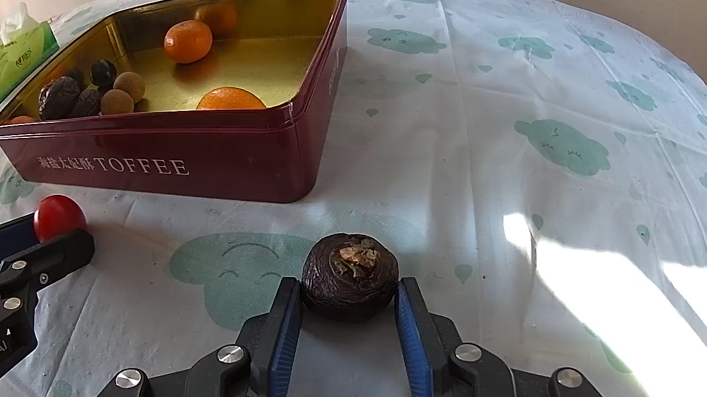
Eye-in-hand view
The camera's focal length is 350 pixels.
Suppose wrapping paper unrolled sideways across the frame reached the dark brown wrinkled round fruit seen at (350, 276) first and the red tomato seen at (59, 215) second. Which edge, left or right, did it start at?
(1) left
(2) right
(2)

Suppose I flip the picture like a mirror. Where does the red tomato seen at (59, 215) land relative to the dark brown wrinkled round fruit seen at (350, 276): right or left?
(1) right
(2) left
(1)

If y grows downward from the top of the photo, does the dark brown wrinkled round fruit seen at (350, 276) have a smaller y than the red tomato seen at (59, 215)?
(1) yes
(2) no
(2)

